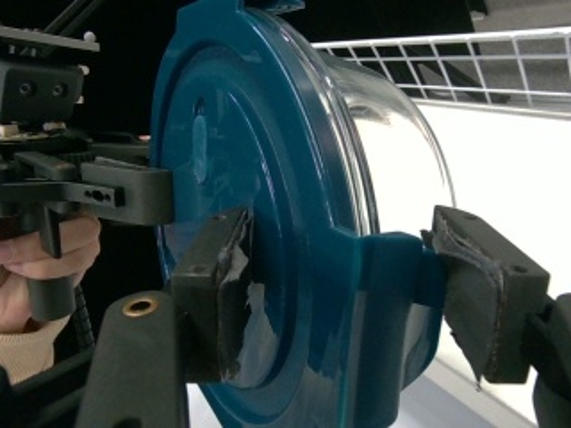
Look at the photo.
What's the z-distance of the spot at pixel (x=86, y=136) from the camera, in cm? 24.4 centimetres.
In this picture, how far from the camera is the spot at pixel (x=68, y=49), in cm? 22.9 centimetres.
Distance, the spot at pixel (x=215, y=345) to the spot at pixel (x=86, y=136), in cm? 21.7 centimetres.
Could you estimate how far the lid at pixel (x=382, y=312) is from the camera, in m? 0.074 metres.
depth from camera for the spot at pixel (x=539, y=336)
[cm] 6.3 centimetres.
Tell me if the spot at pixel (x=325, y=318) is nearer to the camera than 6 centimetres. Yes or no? No.
